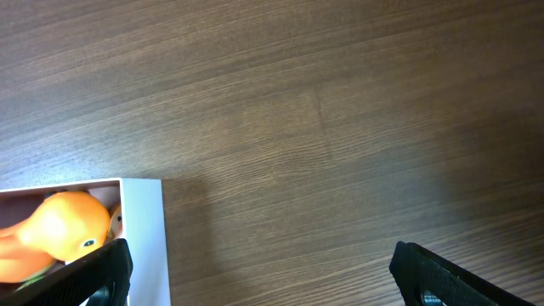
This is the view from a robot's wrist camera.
The box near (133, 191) is positioned to the gripper's left.
The camera depth at the box is 26cm.
